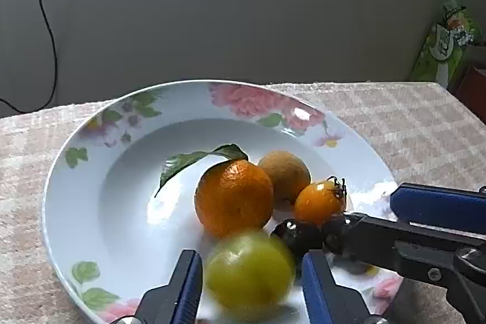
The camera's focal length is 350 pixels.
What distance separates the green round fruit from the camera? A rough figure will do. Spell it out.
one hundred twenty-two millimetres

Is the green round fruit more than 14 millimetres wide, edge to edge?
yes

